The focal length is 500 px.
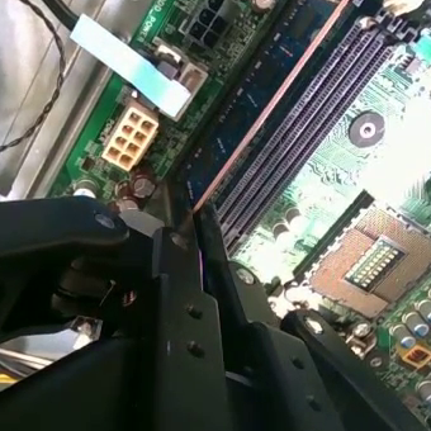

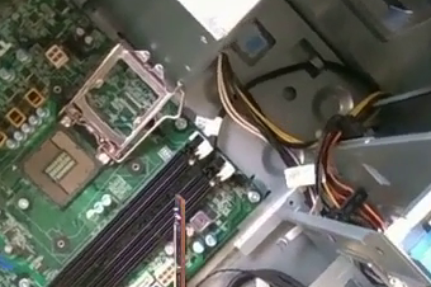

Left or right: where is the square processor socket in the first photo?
Right.
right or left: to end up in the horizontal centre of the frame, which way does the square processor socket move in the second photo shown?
Right.
